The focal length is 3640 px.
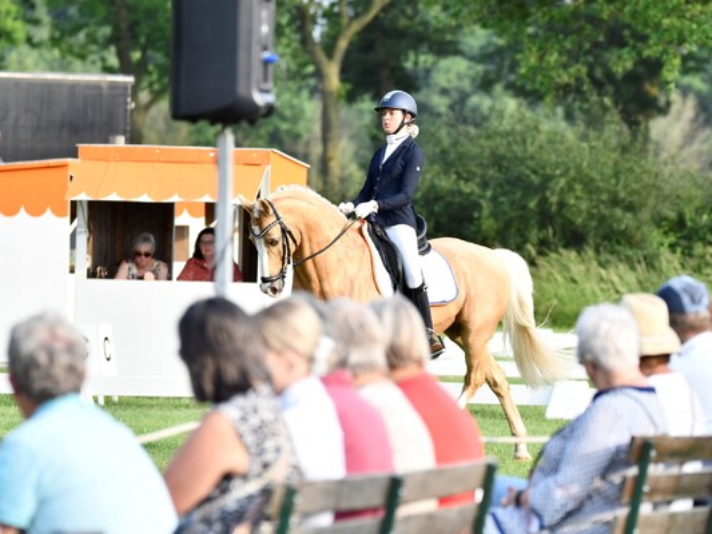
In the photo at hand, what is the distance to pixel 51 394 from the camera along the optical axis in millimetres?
10846

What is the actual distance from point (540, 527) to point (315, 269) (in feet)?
49.6

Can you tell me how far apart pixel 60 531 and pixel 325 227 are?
1780 cm

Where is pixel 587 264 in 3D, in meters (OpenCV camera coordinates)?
(4.53, -0.04, 71.43)

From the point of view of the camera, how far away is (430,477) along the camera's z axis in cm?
1123

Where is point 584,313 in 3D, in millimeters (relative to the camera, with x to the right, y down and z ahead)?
(825, 166, 13162)

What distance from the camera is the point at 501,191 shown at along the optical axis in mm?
77868

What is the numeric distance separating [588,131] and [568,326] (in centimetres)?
1480

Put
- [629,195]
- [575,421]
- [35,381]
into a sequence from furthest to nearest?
[629,195] > [575,421] > [35,381]

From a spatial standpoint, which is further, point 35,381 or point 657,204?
point 657,204

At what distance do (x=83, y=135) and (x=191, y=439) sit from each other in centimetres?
6369

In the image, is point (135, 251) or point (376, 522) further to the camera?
point (135, 251)

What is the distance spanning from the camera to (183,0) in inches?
574

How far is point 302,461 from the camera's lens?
446 inches

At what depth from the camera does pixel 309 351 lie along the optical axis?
11.8 meters

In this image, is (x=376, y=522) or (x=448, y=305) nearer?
(x=376, y=522)

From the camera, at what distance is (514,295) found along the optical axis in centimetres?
3156

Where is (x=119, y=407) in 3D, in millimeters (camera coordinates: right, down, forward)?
(-2277, 1357, 35099)

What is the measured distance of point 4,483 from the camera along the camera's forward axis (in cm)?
1060

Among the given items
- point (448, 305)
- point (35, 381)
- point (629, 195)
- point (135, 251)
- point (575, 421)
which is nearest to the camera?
point (35, 381)

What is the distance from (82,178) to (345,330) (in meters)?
26.4

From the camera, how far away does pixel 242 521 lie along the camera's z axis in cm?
1092

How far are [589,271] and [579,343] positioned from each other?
191 ft
